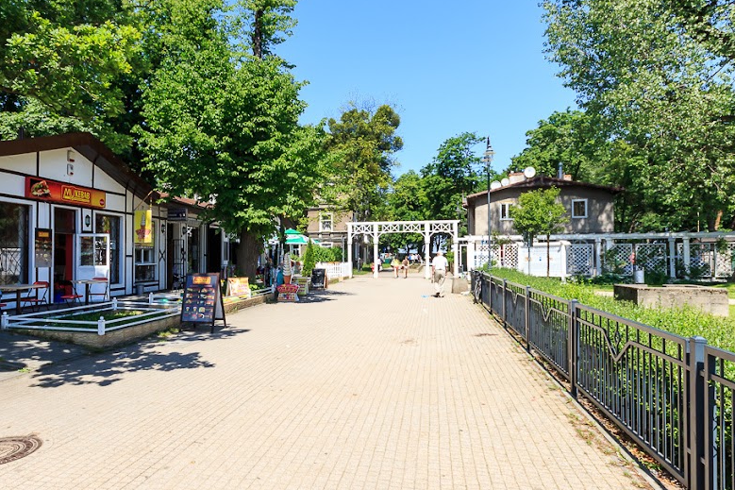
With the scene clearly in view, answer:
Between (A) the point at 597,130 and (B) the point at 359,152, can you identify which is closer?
(A) the point at 597,130

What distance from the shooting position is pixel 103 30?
401 inches

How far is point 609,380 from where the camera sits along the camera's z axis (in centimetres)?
522

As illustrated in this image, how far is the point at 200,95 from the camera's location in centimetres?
1792

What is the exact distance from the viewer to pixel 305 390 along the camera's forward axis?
6615 millimetres

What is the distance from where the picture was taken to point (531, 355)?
9.06 metres

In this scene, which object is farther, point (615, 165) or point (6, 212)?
point (615, 165)

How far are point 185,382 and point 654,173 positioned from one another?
2152 cm

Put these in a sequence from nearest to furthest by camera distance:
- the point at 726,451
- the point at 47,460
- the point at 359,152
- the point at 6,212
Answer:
the point at 726,451, the point at 47,460, the point at 6,212, the point at 359,152

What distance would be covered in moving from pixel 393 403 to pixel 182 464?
2.67m

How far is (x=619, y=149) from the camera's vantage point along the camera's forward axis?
32363 millimetres

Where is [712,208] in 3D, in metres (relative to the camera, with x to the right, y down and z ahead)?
(18.84, -2.03, 29.42)

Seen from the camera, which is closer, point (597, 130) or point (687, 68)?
point (687, 68)

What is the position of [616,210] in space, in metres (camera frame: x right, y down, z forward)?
(21.40, -3.04, 45.78)

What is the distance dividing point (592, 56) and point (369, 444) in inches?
914

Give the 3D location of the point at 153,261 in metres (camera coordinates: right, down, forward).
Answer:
(-8.72, 0.69, 20.08)

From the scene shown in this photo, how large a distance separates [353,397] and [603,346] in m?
2.88

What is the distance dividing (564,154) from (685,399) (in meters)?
45.2

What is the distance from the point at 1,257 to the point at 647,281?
87.7 ft

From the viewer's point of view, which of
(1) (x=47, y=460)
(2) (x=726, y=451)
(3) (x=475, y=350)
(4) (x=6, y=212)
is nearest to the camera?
(2) (x=726, y=451)

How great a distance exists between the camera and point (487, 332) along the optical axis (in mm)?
11698

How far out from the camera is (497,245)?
32368 mm

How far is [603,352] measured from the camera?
537 centimetres
